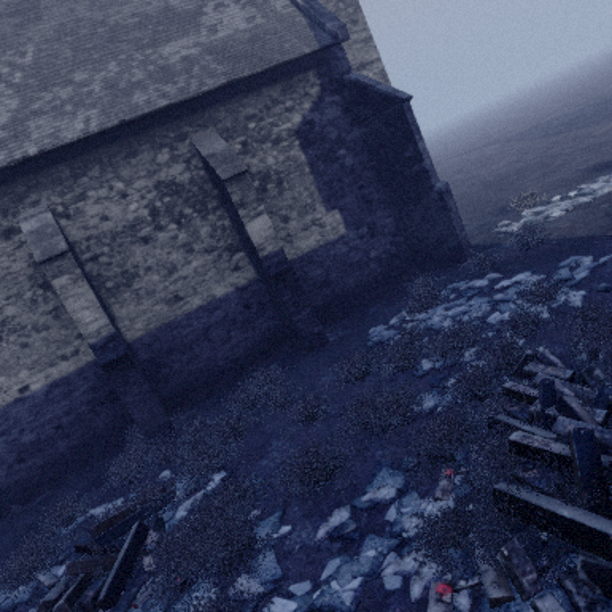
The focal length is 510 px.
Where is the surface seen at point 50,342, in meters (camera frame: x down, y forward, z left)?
(0.85, 12.43, 5.87)

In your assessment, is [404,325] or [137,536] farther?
[404,325]

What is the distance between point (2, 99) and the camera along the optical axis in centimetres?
1252

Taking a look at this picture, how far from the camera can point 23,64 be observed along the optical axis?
510 inches

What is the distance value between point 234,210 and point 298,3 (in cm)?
636

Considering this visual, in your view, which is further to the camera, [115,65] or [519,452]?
[115,65]

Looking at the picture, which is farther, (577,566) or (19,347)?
(19,347)

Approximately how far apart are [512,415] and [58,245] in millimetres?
9855

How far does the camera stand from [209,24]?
13847 millimetres

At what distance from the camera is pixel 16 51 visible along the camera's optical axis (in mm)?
13090

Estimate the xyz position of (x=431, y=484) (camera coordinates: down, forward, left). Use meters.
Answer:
(2.22, 6.24, -1.59)

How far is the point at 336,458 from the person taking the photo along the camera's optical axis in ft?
25.2

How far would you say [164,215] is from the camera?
1295 cm

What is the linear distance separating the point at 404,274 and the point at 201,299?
5988mm

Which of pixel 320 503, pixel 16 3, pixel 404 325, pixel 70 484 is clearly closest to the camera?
pixel 320 503

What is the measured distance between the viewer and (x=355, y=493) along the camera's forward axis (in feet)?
22.4

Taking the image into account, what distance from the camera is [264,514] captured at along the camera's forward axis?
7.42m

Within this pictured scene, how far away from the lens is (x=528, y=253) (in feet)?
41.0

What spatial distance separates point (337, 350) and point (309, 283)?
8.52 ft

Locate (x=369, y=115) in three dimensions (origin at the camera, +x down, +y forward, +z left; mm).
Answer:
(-5252, 13859, -1806)

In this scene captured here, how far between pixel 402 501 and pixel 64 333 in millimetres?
9507

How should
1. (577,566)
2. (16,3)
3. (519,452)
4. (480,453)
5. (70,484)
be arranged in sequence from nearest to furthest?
(577,566)
(519,452)
(480,453)
(70,484)
(16,3)

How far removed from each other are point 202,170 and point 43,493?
8619 millimetres
